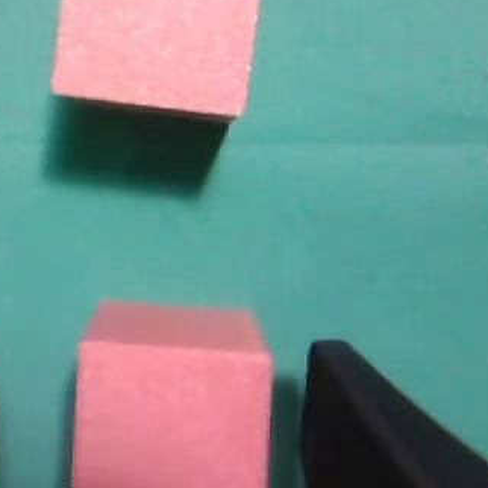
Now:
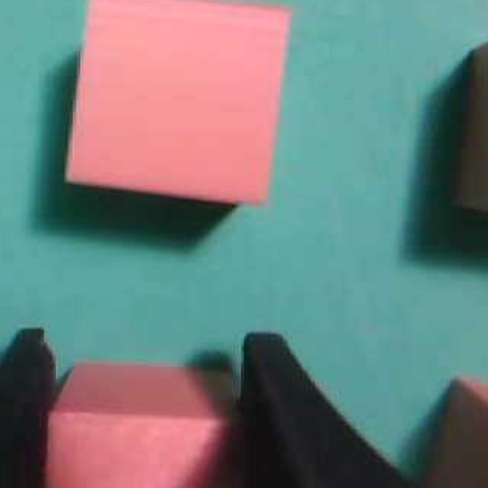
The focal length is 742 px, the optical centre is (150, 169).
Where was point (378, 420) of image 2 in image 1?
[41, 1]
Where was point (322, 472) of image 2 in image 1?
on the gripper
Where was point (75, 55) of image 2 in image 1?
out of view
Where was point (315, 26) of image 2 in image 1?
out of view
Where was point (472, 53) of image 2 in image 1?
out of view
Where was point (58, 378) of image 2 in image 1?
on the gripper
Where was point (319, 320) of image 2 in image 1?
out of view
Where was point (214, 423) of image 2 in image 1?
moved
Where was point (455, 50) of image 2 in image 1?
out of view
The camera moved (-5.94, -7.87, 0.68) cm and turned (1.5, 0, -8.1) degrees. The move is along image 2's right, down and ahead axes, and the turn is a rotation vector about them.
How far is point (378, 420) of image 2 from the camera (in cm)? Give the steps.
Same point in image 1: (41, 1)
Lens distortion: small
Corrected for the turn = (41, 1) rotated by (-1.5, 0, 8.1) degrees = (65, 8)
Parallax in y = 8 - 420 = -412 px
Pixels from centre = 8 - 169 = -161 px
Depth = (focal length * move down - pixels from centre * move ahead) / parallax = (742 * (-7.87) - (-161) * 0.68) / (-412) = (-5839.54 - (-109.48)) / (-412) = -5730.06 / (-412) = 13.9 cm
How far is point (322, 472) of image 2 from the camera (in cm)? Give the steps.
Same point in image 1: it moves with the camera, so can't triangulate
Depth ~ 7.9 cm
